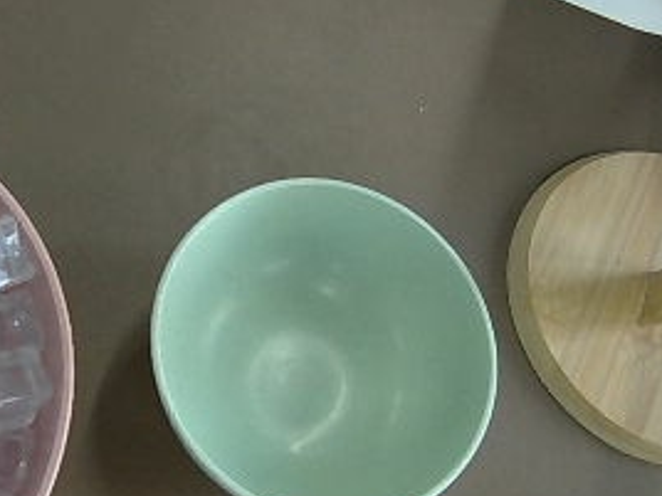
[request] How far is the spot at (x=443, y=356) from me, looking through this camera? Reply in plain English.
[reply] The spot at (x=443, y=356) appears at a camera distance of 18.2 inches.
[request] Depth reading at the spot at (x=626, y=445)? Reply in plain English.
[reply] In this image, the depth of the spot at (x=626, y=445) is roughly 20.2 inches.
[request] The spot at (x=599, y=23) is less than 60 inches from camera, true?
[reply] Yep
